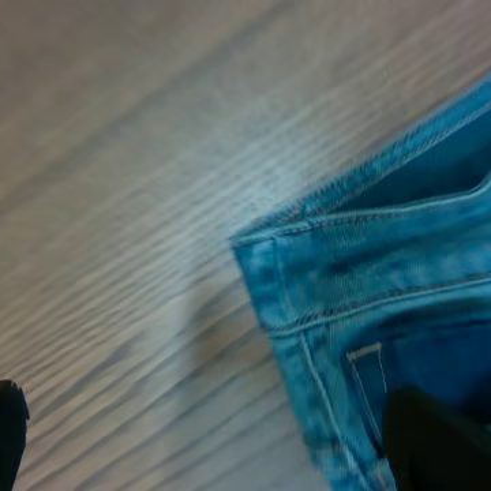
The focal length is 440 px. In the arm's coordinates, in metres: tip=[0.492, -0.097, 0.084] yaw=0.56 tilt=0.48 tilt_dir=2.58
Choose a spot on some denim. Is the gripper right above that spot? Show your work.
Denim: at (445, 277)
Where the gripper would land: (251, 329)
Error right in the picture ≈ 0.067 m
Error up in the picture ≈ 0.024 m
Picture right, in the arm's axes = (cos(yaw), sin(yaw)) = (cos(0.56), sin(0.56)) = (0.847, 0.531)
Picture up, in the arm's axes = (-sin(yaw), cos(yaw)) = (-0.531, 0.847)
Move = error right * picture right + error up * picture up = 0.067 * (0.847, 0.531) + 0.024 * (-0.531, 0.847) = (0.044, 0.056) m
New position = tip + move = (0.492, -0.097) + (0.044, 0.056) = (0.536, -0.041) m
Length of the move = sqrt(0.044^2 + 0.056^2) = 0.071 m
Lined up (within 0.02 m)? 0.071 >= 0.02, so no
